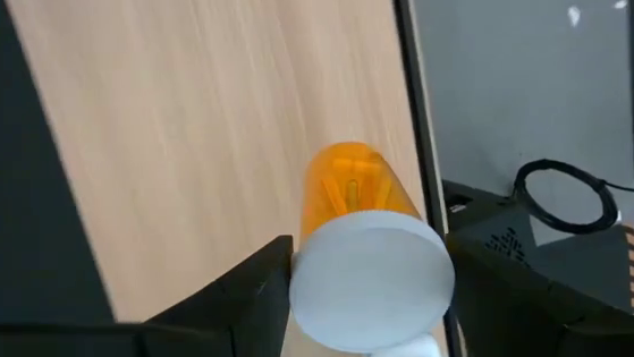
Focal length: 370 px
[request] Depth reading at the orange bottle seen at x=353, y=201? Roughly is fine. Say it as you would aloud.
[reply] One hundred fourteen millimetres.
[request] Is it the case that the surface at x=618, y=31 lies farther from the camera than the surface at x=362, y=82? (yes/no)
[reply] Yes.
[request] Is the surface at x=132, y=166 or the surface at x=500, y=305 the nearer one?
[reply] The surface at x=500, y=305.
[request] How far is the surface at x=324, y=6 from me, looking through this camera? Roughly is fine. Say it as you would aloud.
[reply] Two hundred five millimetres.
[request] Which is closer to where the photo was taken from, the surface at x=358, y=100 or the surface at x=482, y=108?
[reply] The surface at x=358, y=100.
[request] How much is the distance from the orange bottle seen at x=353, y=201 to the surface at x=482, y=108? Roughly is fine. Say it as you would aloud.
[reply] One thousand one hundred eighty-six millimetres.
[request] I'd like to know the distance between the surface at x=324, y=6 and the surface at x=362, y=82. Roughly is fine. Say it as you would aloud.
[reply] Forty-six millimetres.
